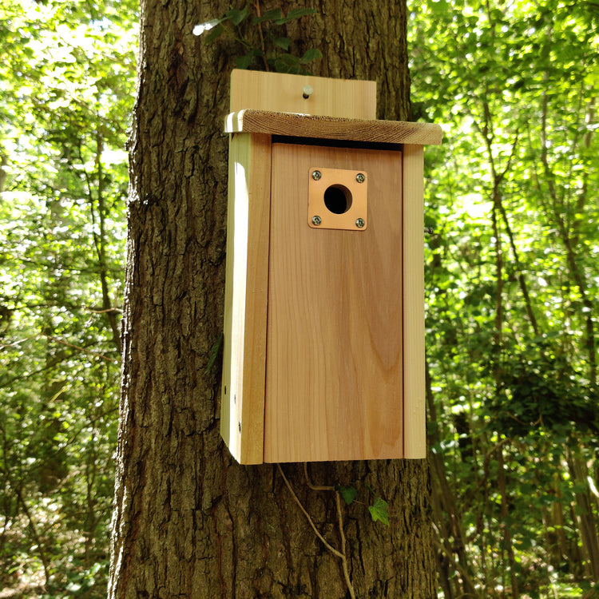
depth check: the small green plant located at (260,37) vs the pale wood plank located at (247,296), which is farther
small green plant

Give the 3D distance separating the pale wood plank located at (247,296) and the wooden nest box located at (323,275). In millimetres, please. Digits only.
81

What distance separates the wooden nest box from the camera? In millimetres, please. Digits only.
834

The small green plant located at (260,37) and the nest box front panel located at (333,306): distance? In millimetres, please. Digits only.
396

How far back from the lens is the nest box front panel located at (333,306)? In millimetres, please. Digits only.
837

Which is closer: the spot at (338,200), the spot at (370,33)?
spot at (338,200)

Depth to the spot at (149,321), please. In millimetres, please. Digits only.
991

